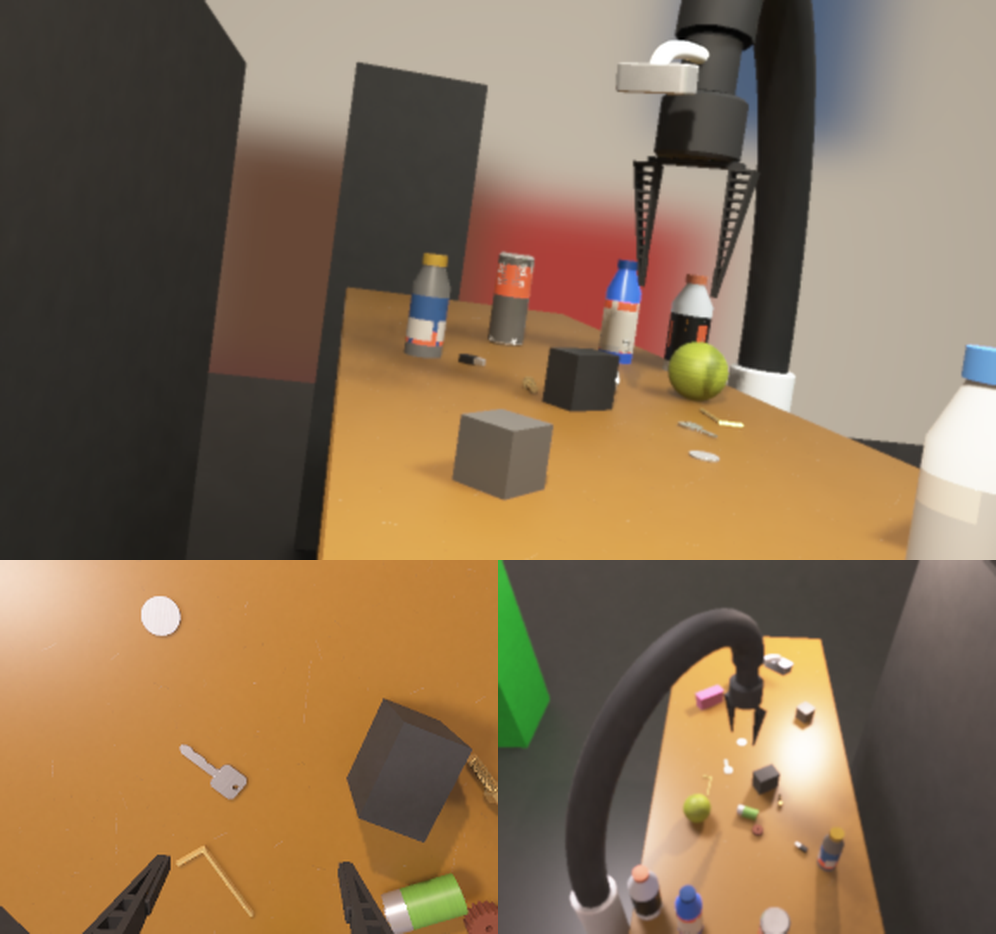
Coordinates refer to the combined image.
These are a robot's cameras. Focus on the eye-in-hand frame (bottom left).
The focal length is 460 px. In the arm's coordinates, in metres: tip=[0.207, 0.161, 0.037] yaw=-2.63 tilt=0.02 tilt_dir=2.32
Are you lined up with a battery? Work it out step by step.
Battery: at (424, 903)
Where the gripper would land: (269, 752)
Gap right in the picture ≈ 0.104 m
Gap up in the picture ≈ -0.089 m
Picture right, in the arm's axes = (cos(yaw), sin(yaw)) = (cos(-2.63), sin(-2.63)) = (-0.872, -0.490)
Picture up, in the arm's axes = (-sin(yaw), cos(yaw)) = (0.490, -0.872)
Move = gap right × picture right + gap up × picture up = 0.104 × (-0.872, -0.490) + (-0.089) × (0.490, -0.872) = (-0.134, 0.027) m
New position = tip + move = (0.207, 0.161) + (-0.134, 0.027) = (0.073, 0.188) m
Distance to move = √((-0.134)² + 0.027²) = 0.137 m
Lined up (within 0.02 m)? 0.137 ≥ 0.02, so no
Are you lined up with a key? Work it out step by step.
Key: at (219, 776)
Where the gripper would land: (269, 752)
Gap right in the picture ≈ -0.031 m
Gap up in the picture ≈ -0.017 m
Picture right, in the arm's axes = (cos(yaw), sin(yaw)) = (cos(-2.63), sin(-2.63)) = (-0.872, -0.490)
Picture up, in the arm's axes = (-sin(yaw), cos(yaw)) = (0.490, -0.872)
Move = gap right × picture right + gap up × picture up = -0.031 × (-0.872, -0.490) + (-0.017) × (0.490, -0.872) = (0.019, 0.030) m
New position = tip + move = (0.207, 0.161) + (0.019, 0.030) = (0.226, 0.191) m
Distance to move = √(0.019² + 0.030²) = 0.036 m
Lined up (within 0.02 m)? 0.036 ≥ 0.02, so no
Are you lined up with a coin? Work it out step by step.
Coin: at (160, 615)
Where the gripper would land: (269, 752)
Gap right in the picture ≈ -0.068 m
Gap up in the picture ≈ 0.085 m
Picture right, in the arm's axes = (cos(yaw), sin(yaw)) = (cos(-2.63), sin(-2.63)) = (-0.872, -0.490)
Picture up, in the arm's axes = (-sin(yaw), cos(yaw)) = (0.490, -0.872)
Move = gap right × picture right + gap up × picture up = -0.068 × (-0.872, -0.490) + 0.085 × (0.490, -0.872) = (0.101, -0.041) m
New position = tip + move = (0.207, 0.161) + (0.101, -0.041) = (0.308, 0.120) m
Distance to move = √(0.101² + (-0.041)²) = 0.109 m
Lined up (within 0.02 m)? 0.109 ≥ 0.02, so no
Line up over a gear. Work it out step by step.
Gear: at (486, 922)
Where the gripper would land: (269, 752)
Gap right in the picture ≈ 0.152 m
Gap up in the picture ≈ -0.111 m
Picture right, in the arm's axes = (cos(yaw), sin(yaw)) = (cos(-2.63), sin(-2.63)) = (-0.872, -0.490)
Picture up, in the arm's axes = (-sin(yaw), cos(yaw)) = (0.490, -0.872)
Move = gap right × picture right + gap up × picture up = 0.152 × (-0.872, -0.490) + (-0.111) × (0.490, -0.872) = (-0.187, 0.022) m
New position = tip + move = (0.207, 0.161) + (-0.187, 0.022) = (0.020, 0.183) m
Distance to move = √((-0.187)² + 0.022²) = 0.188 m
Lined up to begin with (within 0.02 m)? 0.188 ≥ 0.02, so no
